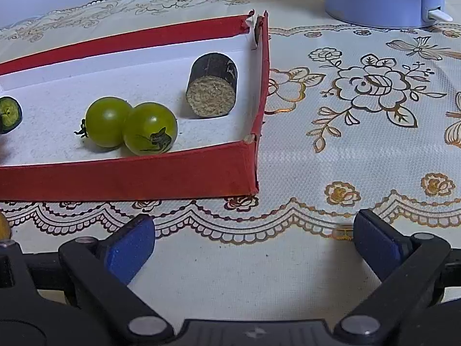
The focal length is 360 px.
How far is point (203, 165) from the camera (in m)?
0.171
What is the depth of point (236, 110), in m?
0.250
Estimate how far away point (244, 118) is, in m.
0.240
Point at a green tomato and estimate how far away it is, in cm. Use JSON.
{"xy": [150, 125], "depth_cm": 20.4}
